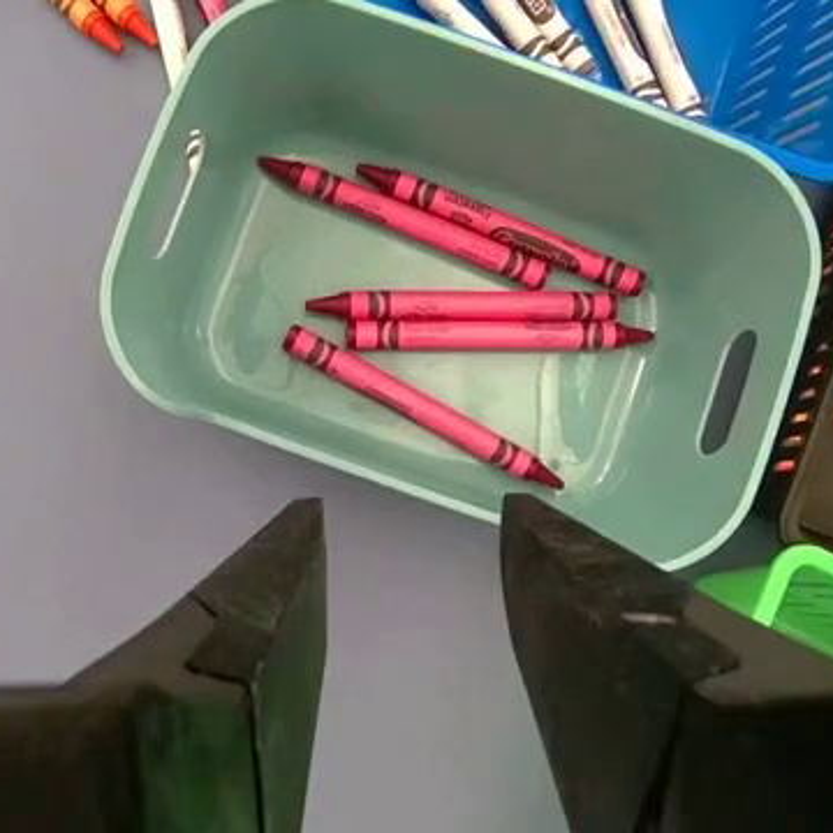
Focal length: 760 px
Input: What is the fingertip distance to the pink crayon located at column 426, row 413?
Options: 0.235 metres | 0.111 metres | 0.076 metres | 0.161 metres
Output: 0.111 metres
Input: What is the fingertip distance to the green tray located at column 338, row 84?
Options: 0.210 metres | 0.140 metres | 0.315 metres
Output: 0.140 metres
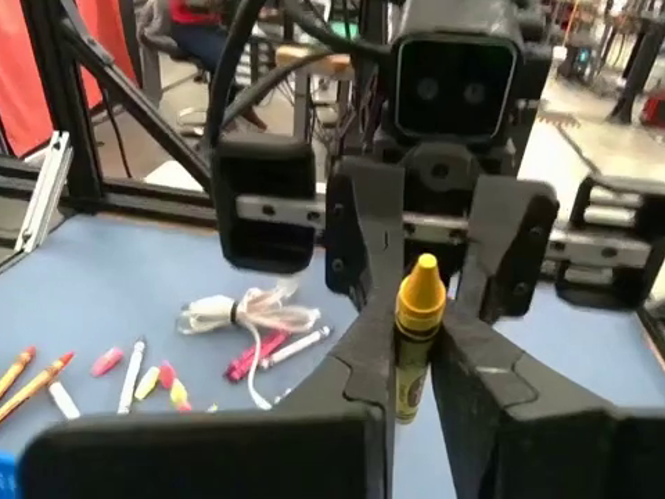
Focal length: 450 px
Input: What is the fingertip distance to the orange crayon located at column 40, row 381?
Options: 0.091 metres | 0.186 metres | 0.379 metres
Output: 0.379 metres
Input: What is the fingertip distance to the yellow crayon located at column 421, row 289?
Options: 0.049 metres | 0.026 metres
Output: 0.026 metres
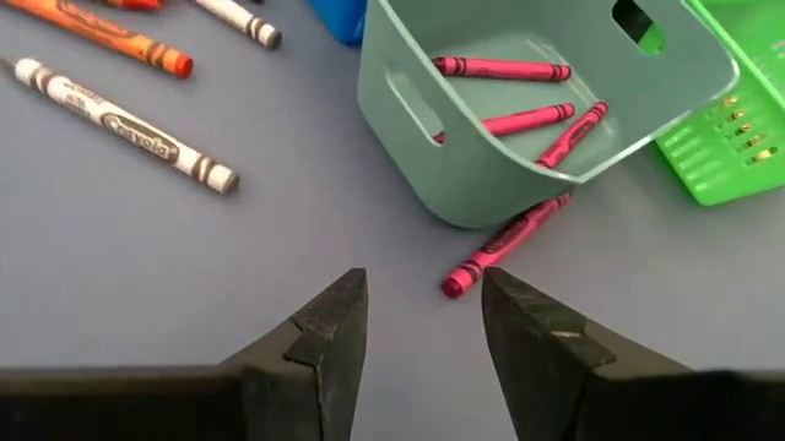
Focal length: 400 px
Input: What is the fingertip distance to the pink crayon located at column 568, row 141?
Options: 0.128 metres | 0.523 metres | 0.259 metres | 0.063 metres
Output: 0.128 metres
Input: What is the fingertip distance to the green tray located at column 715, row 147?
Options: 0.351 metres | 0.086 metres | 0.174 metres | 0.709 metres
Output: 0.174 metres
